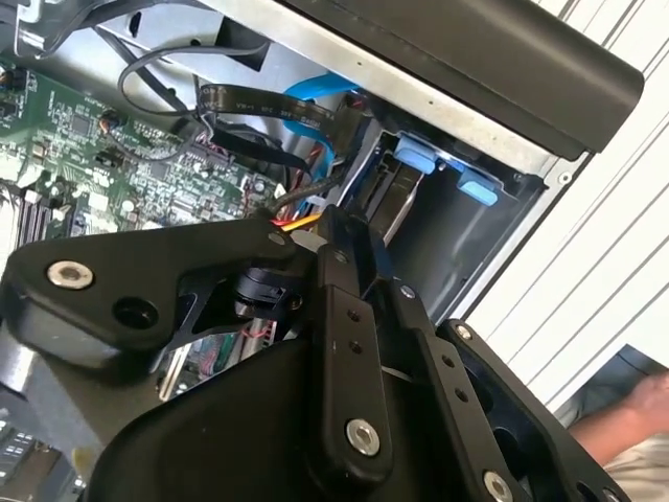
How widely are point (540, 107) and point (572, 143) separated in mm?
20

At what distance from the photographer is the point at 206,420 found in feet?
0.20

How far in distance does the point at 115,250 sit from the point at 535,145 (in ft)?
0.47

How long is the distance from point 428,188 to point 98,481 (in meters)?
0.25

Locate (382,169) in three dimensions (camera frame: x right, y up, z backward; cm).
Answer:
(2.0, 3.4, -17.5)

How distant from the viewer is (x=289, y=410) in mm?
71

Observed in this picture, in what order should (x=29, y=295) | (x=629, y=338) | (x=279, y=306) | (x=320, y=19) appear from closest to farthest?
1. (x=29, y=295)
2. (x=279, y=306)
3. (x=320, y=19)
4. (x=629, y=338)

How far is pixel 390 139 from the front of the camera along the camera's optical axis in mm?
170

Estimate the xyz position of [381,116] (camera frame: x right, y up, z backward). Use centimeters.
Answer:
(1.9, 5.3, -16.5)

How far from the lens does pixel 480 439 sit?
0.236 feet

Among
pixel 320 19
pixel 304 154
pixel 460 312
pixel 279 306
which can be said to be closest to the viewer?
pixel 279 306

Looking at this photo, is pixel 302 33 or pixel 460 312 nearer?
pixel 302 33

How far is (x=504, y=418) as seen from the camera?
96mm

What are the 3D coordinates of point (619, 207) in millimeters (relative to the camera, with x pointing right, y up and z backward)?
(249, 37, -356)

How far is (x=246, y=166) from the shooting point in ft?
1.02

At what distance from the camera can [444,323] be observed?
0.379 ft

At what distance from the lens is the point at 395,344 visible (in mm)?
103

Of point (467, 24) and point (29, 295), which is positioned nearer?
point (29, 295)

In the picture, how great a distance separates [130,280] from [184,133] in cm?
25.9

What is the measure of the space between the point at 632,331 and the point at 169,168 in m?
0.47

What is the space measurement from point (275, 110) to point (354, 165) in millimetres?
65

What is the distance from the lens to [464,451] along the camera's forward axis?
0.221 feet

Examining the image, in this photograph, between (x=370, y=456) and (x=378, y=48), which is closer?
(x=370, y=456)
